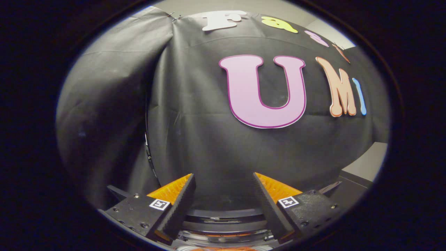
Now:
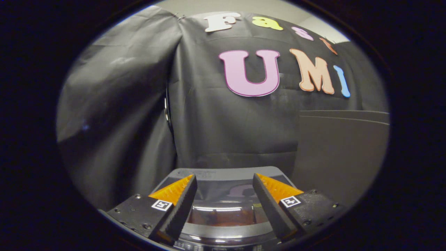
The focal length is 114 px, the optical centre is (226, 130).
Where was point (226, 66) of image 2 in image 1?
[230, 78]
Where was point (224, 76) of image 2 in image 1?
[227, 94]
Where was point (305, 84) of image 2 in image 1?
[335, 107]
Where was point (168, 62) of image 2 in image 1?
[146, 76]
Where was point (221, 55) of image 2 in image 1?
[222, 62]
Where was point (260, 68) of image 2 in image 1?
[280, 83]
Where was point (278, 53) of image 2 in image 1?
[303, 62]
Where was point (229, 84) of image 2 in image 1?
[234, 108]
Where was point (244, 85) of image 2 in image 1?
[256, 110]
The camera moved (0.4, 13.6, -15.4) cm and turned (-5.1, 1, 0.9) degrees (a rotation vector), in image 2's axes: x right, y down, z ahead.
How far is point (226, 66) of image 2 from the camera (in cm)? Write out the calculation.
Match in image 1: (230, 78)
Lens distortion: too large to triangulate
Estimated depth ≈ 46.6 cm
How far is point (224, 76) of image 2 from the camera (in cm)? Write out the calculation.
Match in image 1: (227, 94)
Lens distortion: too large to triangulate
Estimated depth ≈ 48.0 cm
